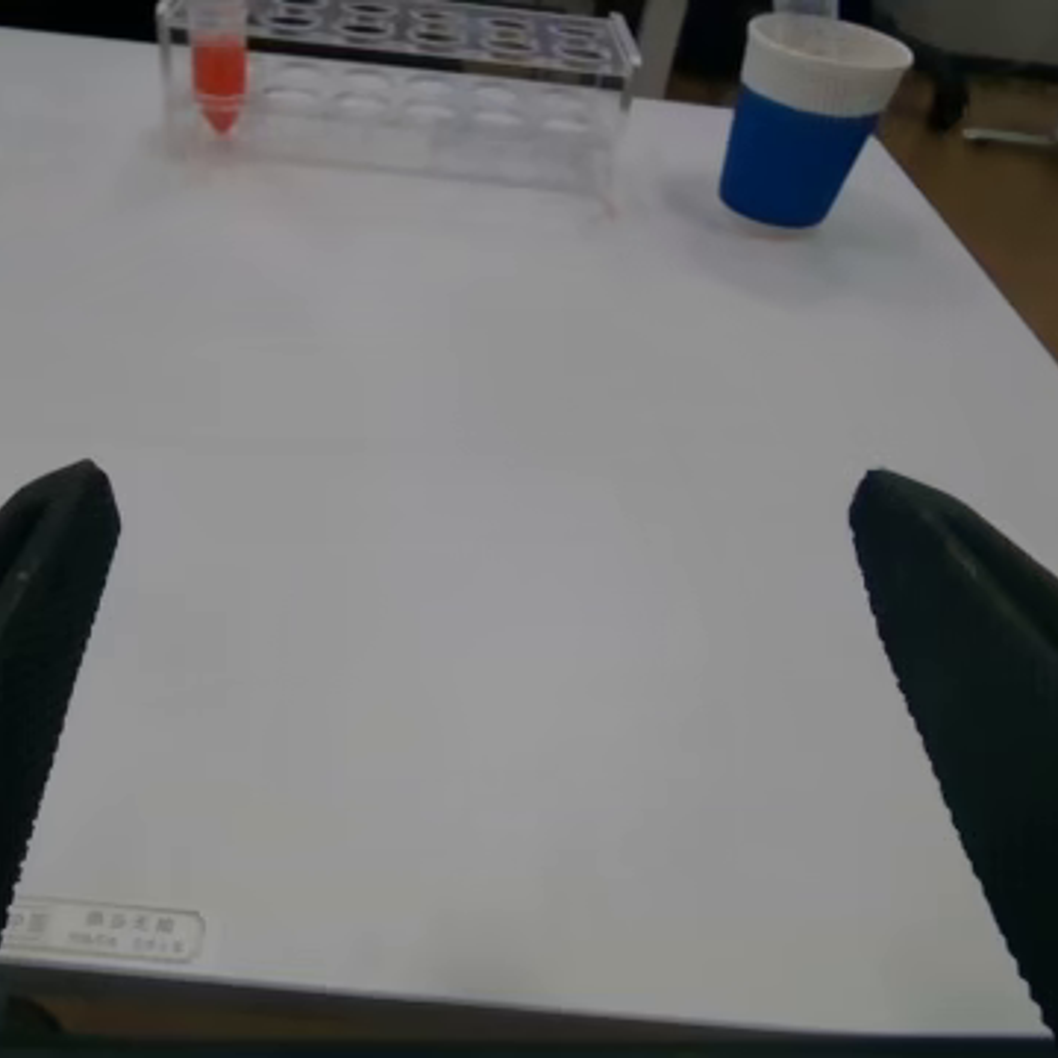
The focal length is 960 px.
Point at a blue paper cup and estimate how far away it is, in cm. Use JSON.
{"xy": [821, 72], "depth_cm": 43.3}
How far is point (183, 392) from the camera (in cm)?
36.1
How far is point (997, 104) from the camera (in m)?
2.894
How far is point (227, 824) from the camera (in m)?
0.237
